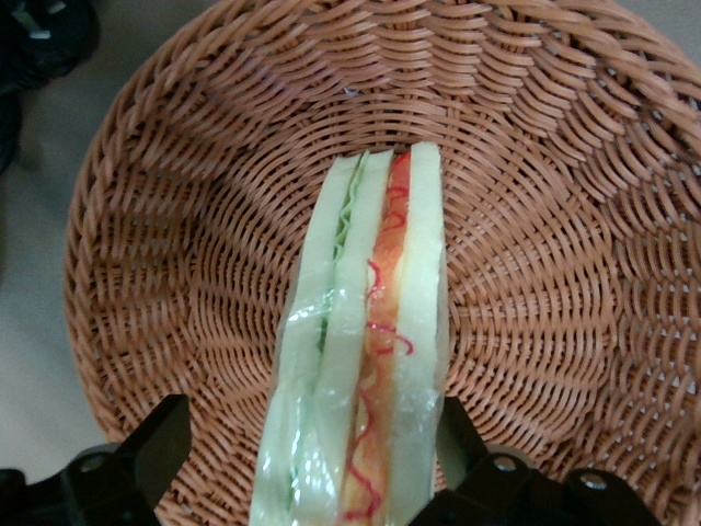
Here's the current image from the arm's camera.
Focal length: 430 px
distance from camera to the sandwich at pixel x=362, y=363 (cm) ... 13
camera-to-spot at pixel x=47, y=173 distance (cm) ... 25
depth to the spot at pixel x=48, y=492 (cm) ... 10
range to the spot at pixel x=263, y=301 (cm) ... 22
